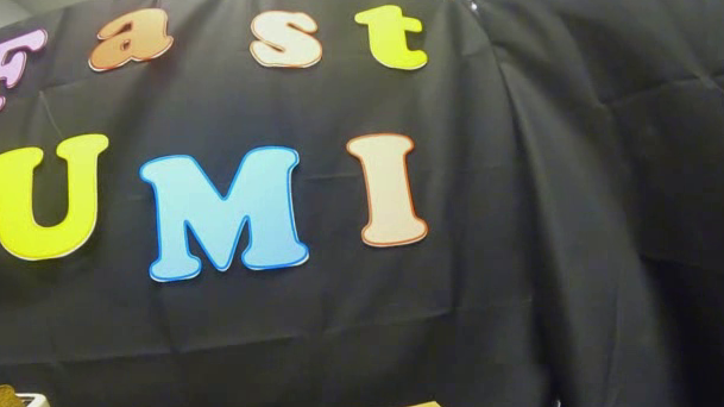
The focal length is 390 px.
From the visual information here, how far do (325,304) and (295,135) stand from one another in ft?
1.50

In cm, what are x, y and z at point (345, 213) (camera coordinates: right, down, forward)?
(-3.8, 2.6, 89.1)

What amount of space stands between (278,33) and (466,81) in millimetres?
549

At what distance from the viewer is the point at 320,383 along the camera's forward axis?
779 millimetres

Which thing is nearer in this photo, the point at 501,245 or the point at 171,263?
the point at 171,263

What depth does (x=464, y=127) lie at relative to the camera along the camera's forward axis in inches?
40.69

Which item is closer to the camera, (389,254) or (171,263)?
(171,263)

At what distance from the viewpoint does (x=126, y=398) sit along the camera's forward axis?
65.3 cm

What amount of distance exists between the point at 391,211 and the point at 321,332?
0.36 metres

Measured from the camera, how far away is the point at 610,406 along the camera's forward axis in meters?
0.62

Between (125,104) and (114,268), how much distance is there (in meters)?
0.46

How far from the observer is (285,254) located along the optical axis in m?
0.83

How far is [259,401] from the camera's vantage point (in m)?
0.74

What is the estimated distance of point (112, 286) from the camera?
710 mm

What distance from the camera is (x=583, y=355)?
0.72 meters

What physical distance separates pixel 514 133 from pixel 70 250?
120.7 cm

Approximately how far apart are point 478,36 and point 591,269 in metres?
0.88

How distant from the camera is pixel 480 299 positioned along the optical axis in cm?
90.2

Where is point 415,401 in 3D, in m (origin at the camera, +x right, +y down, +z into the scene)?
(0.148, 0.537, 0.821)

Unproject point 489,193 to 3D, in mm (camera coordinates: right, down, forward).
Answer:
(336, -42, 984)
